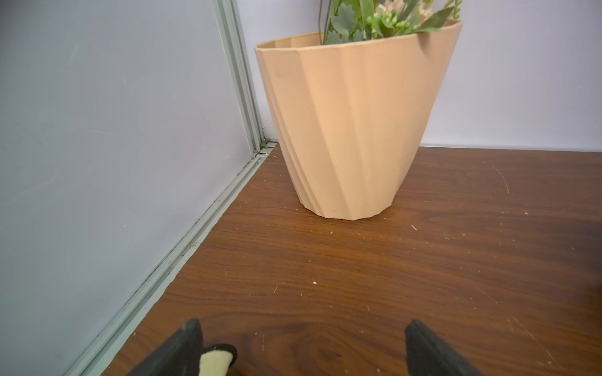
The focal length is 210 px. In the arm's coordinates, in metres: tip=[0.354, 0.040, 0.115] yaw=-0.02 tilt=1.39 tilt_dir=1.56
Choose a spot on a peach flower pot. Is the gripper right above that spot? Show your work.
Peach flower pot: at (352, 130)
Where the gripper would land: below the picture
Offset right in the picture ≈ 0.047 m
Offset up in the picture ≈ 0.140 m
Picture right, in the arm's axes = (cos(yaw), sin(yaw)) = (cos(-0.02), sin(-0.02)) = (1.000, -0.020)
Picture up, in the arm's axes = (-sin(yaw), cos(yaw)) = (0.020, 1.000)
Move = offset right × picture right + offset up × picture up = 0.047 × (1.000, -0.020) + 0.140 × (0.020, 1.000) = (0.050, 0.139) m
New position = tip + move = (0.354, 0.040) + (0.050, 0.139) = (0.404, 0.179) m
Length of the move = √(0.050² + 0.139²) = 0.148 m
Lined up (within 0.02 m)? 0.148 ≥ 0.02, so no
